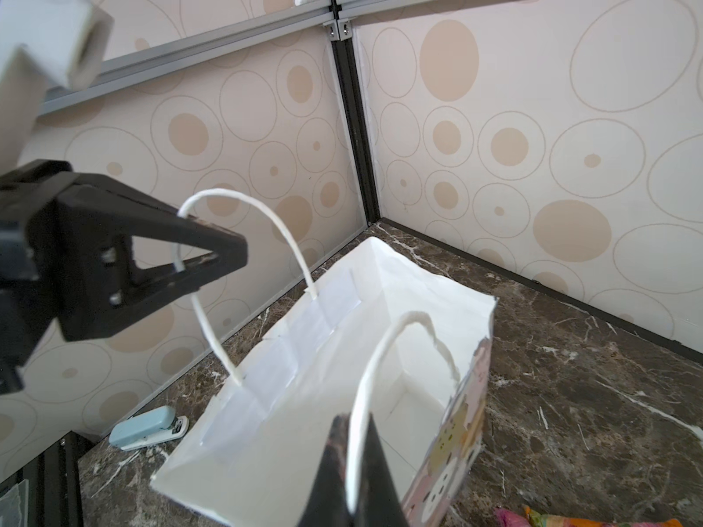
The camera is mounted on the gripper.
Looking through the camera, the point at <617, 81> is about 0.333 metres away.
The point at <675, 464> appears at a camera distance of 0.322 metres.
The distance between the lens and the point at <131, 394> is 0.557 metres.
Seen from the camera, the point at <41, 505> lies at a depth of 0.433 metres.
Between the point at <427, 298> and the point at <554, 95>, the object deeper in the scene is the point at <554, 95>.
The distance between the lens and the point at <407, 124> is 0.582 metres.
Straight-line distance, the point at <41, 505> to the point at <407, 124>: 0.823 metres.
